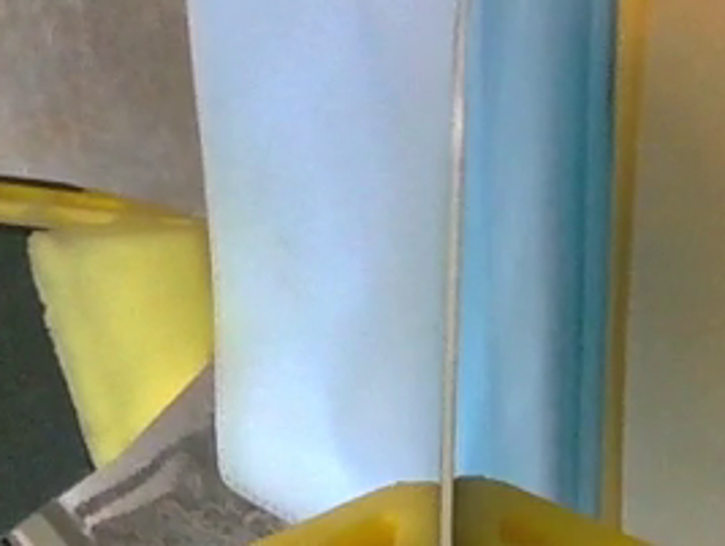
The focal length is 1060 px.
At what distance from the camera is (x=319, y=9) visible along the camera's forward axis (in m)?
0.12

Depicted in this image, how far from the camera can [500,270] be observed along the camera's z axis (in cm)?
11.0

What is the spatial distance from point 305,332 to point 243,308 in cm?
1.6

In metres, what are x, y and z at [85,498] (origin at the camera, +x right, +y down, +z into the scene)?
(-0.075, 0.060, 0.306)

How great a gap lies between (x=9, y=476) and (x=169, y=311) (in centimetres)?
3.1

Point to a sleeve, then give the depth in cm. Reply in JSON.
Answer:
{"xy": [321, 175], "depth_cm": 13.2}

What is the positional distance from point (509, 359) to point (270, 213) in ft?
0.15

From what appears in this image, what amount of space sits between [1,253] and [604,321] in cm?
8.5

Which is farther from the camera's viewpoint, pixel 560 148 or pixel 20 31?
pixel 20 31

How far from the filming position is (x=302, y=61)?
0.421 feet

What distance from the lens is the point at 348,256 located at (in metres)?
0.13

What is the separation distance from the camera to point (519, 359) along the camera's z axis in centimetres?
11.2

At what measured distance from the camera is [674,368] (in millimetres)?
102

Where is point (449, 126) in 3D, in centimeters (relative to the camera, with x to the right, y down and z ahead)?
(0.9, -1.6, 11.1)

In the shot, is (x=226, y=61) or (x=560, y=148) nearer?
(x=560, y=148)

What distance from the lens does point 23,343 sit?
0.15 m

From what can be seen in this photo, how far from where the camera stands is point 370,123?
0.12 m

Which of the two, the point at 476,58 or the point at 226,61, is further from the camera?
the point at 226,61
